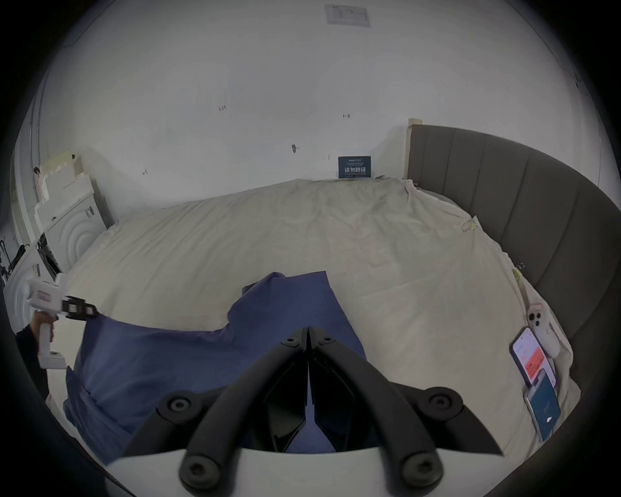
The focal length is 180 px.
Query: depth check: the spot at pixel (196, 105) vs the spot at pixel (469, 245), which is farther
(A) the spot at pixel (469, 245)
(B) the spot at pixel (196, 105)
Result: B
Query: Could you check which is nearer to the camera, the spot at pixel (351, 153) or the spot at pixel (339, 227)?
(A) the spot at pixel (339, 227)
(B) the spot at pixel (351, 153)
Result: A
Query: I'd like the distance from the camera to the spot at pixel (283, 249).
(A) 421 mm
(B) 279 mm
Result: A
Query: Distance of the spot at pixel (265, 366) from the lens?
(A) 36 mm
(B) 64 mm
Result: B
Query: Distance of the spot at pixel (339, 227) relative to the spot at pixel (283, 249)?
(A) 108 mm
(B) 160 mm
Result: B
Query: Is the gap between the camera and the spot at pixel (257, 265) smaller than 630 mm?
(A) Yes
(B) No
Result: A
